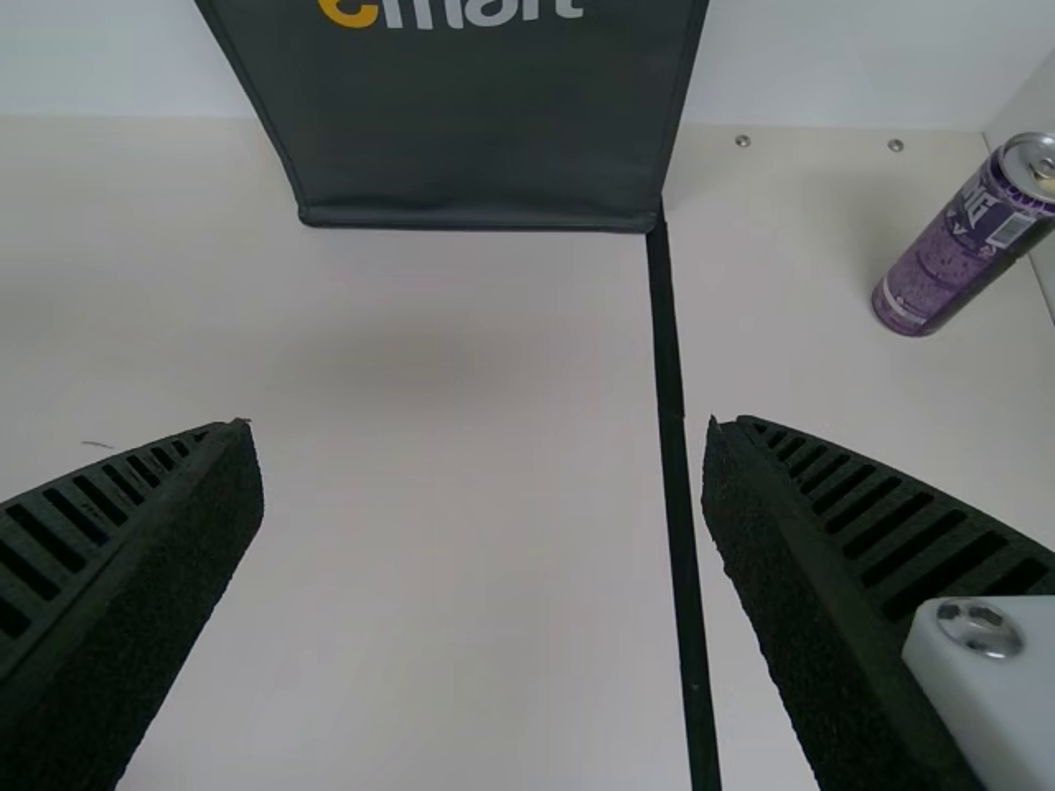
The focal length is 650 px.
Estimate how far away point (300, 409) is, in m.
0.464
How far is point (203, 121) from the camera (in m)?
0.581
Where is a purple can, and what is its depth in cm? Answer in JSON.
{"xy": [961, 243], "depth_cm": 41.0}
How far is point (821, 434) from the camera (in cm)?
46.5
